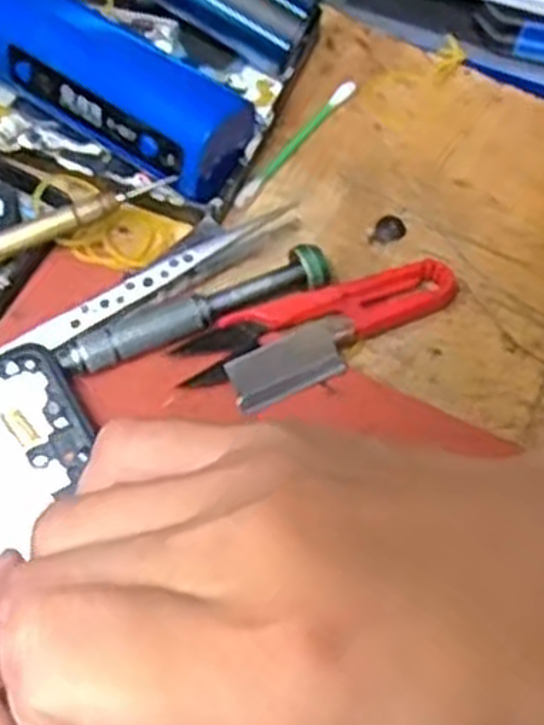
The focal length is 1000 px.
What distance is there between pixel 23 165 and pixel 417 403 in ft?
0.55

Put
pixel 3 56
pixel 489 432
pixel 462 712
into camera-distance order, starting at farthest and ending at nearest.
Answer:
pixel 3 56, pixel 489 432, pixel 462 712

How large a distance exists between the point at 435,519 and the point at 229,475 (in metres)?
0.04

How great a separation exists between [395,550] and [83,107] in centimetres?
23.6

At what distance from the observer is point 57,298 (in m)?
0.35

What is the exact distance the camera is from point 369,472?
211 mm

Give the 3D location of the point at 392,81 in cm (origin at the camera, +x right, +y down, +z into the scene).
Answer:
(4.6, -10.7, 40.7)

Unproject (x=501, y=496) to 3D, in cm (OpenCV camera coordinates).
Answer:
(4.8, 2.9, 20.9)

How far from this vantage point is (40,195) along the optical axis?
372 mm

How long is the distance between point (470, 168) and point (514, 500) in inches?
8.21

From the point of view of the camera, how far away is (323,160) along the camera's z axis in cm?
39.1

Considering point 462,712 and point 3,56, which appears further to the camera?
point 3,56

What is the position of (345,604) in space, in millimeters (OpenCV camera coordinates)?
(13, 44, 177)

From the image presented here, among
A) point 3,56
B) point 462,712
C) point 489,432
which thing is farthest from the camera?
point 3,56

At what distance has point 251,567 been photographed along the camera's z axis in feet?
0.59

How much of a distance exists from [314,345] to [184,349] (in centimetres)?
4.4

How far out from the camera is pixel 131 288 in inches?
13.53

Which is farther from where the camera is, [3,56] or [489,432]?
[3,56]

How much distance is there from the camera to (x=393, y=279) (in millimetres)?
356

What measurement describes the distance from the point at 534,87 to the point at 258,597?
30.1cm

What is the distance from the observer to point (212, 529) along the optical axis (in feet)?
0.61

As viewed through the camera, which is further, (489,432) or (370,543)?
(489,432)

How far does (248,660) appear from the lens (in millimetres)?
166
